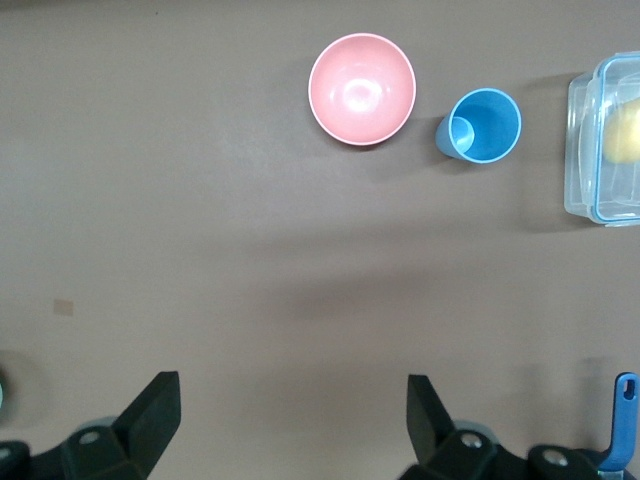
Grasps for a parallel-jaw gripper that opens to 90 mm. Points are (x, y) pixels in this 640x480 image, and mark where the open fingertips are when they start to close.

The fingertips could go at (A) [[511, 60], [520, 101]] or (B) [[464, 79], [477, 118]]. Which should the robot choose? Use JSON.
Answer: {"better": "B", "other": "misses"}

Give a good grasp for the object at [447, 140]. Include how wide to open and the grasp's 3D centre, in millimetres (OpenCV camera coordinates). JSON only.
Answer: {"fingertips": [[455, 123], [519, 142]], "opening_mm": 83, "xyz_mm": [201, -133, 469]}

